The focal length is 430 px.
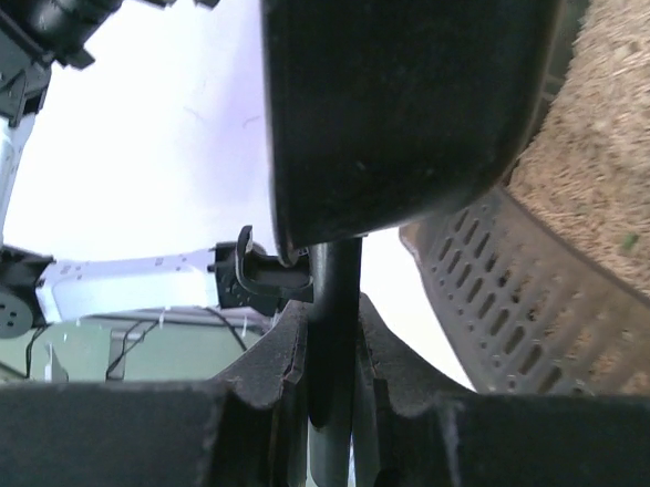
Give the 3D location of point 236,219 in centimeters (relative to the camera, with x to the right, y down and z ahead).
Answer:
(-17.2, -4.6, 84.9)

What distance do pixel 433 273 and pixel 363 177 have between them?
0.454ft

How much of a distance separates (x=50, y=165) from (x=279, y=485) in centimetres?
83.8

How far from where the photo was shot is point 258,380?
8.1cm

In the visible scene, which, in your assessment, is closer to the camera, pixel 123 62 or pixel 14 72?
pixel 14 72

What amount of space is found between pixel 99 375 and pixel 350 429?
91.3 centimetres

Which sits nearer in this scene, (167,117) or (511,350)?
(511,350)

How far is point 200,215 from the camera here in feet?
2.73

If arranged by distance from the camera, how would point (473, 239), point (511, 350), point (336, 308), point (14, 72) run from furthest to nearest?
1. point (14, 72)
2. point (473, 239)
3. point (511, 350)
4. point (336, 308)

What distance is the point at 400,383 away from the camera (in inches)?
3.18

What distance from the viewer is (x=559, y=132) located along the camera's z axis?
21.1 centimetres

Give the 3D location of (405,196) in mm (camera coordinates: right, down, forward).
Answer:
(15, -9, 78)

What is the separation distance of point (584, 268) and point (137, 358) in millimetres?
904

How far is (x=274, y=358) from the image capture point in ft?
0.31

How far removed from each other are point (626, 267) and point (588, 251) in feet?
0.07

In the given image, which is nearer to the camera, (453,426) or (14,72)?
(453,426)

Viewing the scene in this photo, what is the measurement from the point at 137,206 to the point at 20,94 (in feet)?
1.32

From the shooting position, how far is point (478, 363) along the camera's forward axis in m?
0.16

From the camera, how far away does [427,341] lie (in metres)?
0.34

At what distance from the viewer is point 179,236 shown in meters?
0.84

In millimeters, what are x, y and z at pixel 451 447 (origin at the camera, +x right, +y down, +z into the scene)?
(11, 18, 38)

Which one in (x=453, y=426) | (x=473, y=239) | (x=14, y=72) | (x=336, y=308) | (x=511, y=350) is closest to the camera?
(x=453, y=426)

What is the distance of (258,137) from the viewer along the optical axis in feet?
2.60
